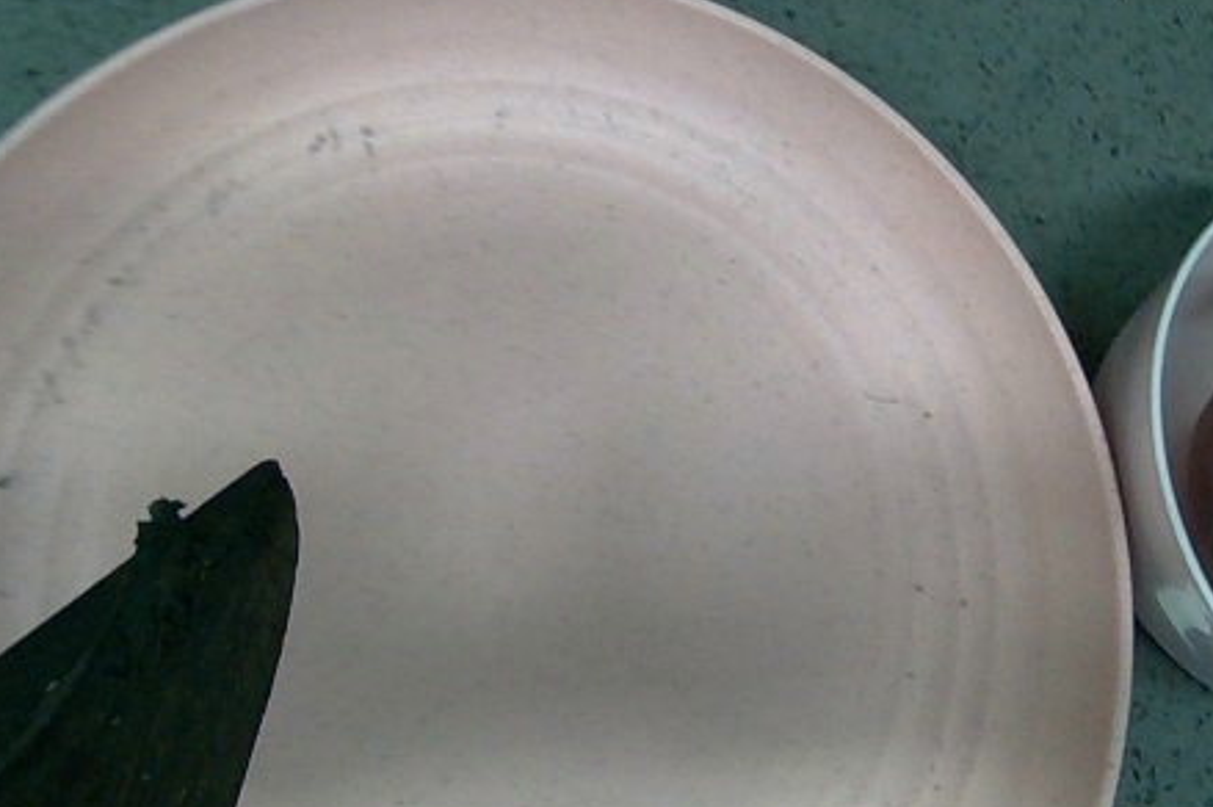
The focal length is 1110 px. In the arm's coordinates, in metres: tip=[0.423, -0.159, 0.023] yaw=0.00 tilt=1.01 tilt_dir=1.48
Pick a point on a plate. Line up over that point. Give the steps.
Plate: pixel (711, 625)
Going straight down, the gripper lands at: (600, 692)
Error right in the image ≈ 0.021 m
Error up in the image ≈ 0.013 m
Image right, in the arm's axes = (cos(yaw), sin(yaw)) = (cos(0.00), sin(0.00)) = (1.000, 0.000)
Image up, in the arm's axes = (-sin(yaw), cos(yaw)) = (0.000, 1.000)
Move = error right * image right + error up * image up = 0.021 * (1.000, 0.000) + 0.013 * (0.000, 1.000) = (0.021, 0.013) m
Target = tip + move = (0.423, -0.159) + (0.021, 0.013) = (0.444, -0.146) m
Distance to move = sqrt(0.021^2 + 0.013^2) = 0.025 m
Lined up to begin with (within 0.02 m)? 0.025 >= 0.02, so no
